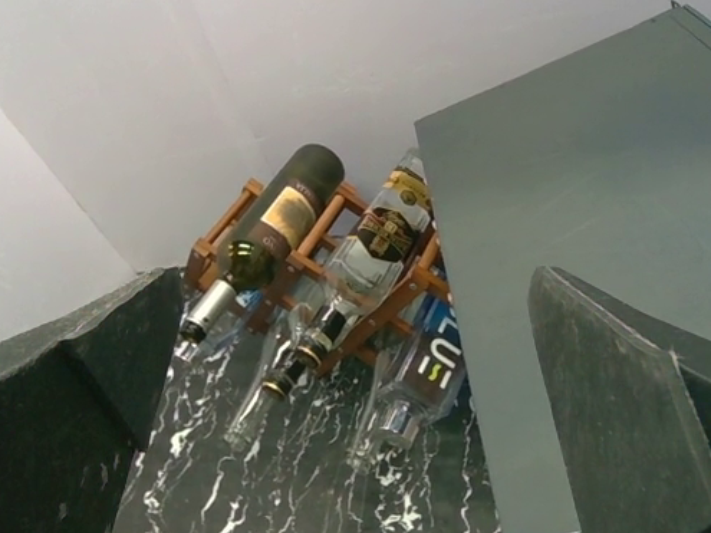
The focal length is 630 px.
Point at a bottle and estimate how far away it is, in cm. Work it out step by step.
Location: (269, 232)
Opposite edges: (228, 234), (278, 271)
Apparent size = √((278 - 228)² + (271 - 234)²) = 62 px
True size ≈ 7.2 cm
Depth = focal length · true size / apparent size = 630 · 7.2 / 62 = 73.2 cm
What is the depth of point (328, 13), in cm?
78.2
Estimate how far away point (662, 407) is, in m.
0.08
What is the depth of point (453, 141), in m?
0.60
